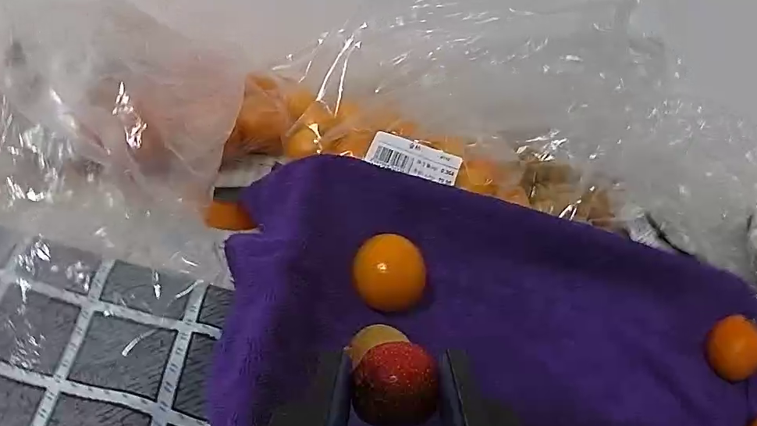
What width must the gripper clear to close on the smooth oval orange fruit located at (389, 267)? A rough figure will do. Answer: 3 cm.
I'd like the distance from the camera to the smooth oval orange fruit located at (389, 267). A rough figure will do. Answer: 20 cm.
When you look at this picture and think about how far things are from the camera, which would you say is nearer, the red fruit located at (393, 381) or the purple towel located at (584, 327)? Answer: The red fruit.
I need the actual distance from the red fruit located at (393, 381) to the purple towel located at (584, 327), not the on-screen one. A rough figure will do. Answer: 18 cm.
